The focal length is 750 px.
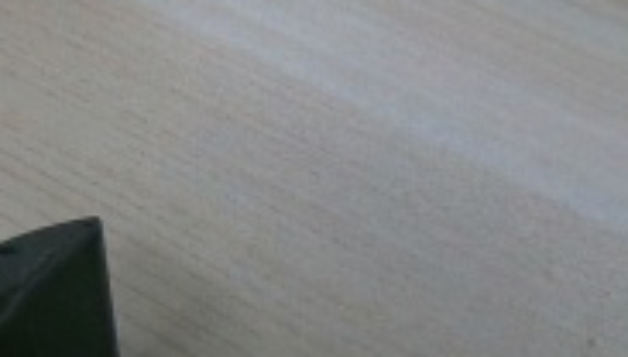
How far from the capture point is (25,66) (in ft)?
0.422

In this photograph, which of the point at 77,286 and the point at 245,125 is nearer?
the point at 77,286

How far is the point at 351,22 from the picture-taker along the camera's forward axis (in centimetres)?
12.6

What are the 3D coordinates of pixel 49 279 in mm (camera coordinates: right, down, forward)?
(-24, 10, 73)

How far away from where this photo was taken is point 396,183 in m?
0.111

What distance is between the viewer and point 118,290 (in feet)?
0.353

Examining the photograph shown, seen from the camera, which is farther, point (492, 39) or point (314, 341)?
point (492, 39)

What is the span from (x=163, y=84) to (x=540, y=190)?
0.203ft

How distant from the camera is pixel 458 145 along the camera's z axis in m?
0.112

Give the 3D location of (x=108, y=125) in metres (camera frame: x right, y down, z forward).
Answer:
(-0.032, -0.008, 0.121)

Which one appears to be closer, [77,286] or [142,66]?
[77,286]

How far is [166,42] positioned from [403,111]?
0.136 feet

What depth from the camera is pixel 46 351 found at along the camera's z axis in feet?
0.239

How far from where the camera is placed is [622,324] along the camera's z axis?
9.6 centimetres

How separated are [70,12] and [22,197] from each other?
3.5 centimetres

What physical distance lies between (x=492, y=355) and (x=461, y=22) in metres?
0.057

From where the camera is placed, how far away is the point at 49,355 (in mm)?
73

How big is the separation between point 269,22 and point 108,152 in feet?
0.111

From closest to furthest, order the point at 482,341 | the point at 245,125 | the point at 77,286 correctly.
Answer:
the point at 77,286 < the point at 482,341 < the point at 245,125

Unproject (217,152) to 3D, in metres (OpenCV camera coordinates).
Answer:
(-0.014, -0.004, 0.117)

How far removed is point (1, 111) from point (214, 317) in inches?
1.99

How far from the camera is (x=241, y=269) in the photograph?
107 millimetres

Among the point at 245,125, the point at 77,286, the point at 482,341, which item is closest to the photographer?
the point at 77,286
